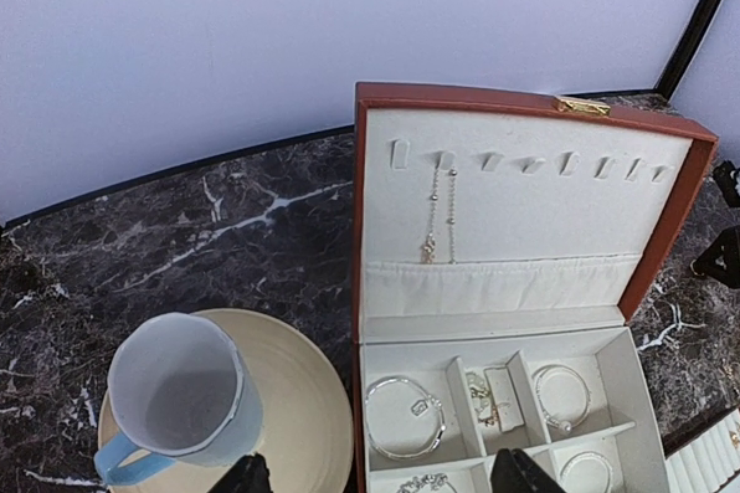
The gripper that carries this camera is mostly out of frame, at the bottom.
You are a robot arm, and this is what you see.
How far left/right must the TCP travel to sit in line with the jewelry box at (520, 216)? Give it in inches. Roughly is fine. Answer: It's 3 in right.
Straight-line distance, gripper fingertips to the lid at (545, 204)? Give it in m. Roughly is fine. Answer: About 0.21 m from the lid at (545, 204).
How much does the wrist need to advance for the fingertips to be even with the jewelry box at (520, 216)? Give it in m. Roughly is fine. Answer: Estimated 0.18 m.
